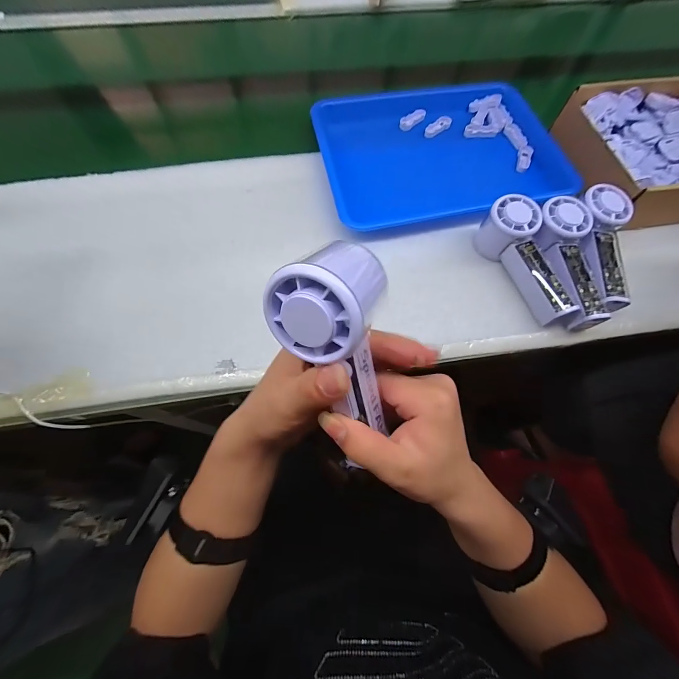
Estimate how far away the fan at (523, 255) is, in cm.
37.3
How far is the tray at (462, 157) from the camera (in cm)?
46.8
